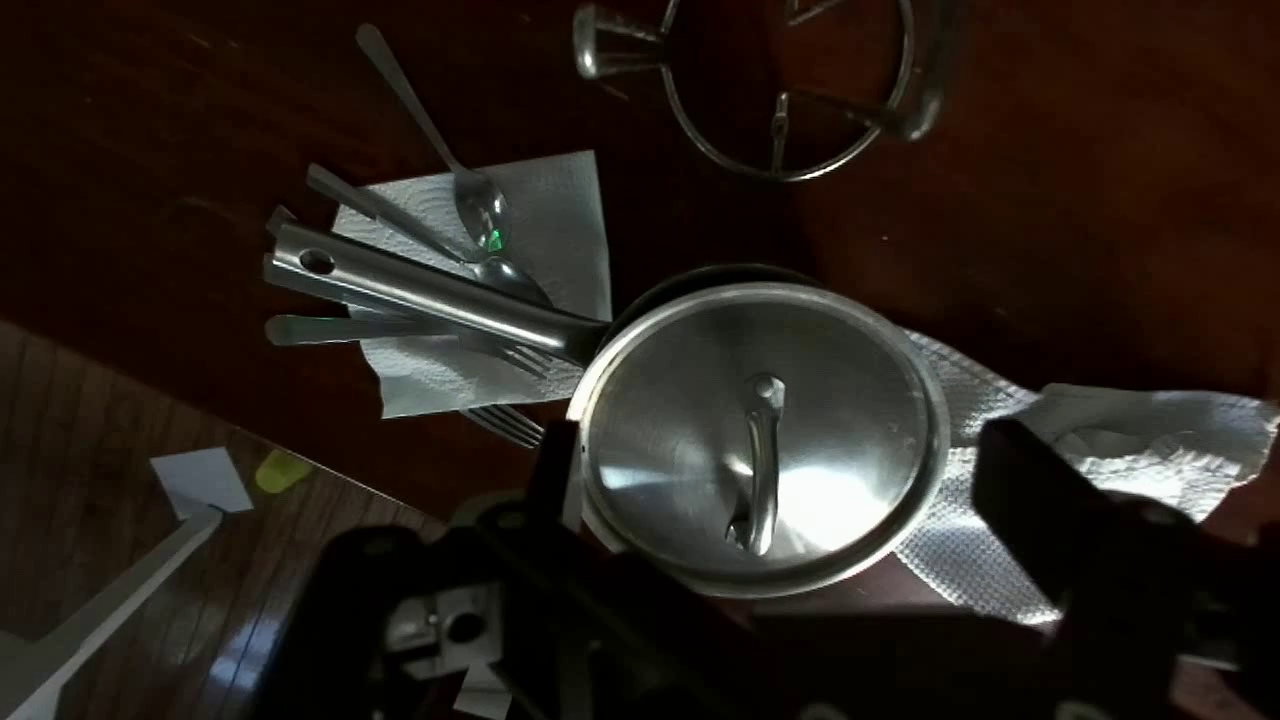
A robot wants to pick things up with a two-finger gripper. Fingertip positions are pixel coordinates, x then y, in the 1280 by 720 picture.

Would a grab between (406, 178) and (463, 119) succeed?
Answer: No

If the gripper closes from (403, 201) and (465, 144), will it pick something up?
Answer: No

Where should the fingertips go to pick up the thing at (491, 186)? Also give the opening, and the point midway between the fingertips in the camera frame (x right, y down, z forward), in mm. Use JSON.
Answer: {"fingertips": [[458, 236], [515, 175]], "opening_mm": 49, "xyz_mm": [-90, -88, 411]}

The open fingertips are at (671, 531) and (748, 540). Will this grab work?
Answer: No

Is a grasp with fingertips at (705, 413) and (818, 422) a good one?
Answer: Yes

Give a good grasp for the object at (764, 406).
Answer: [[717, 432], [797, 510]]

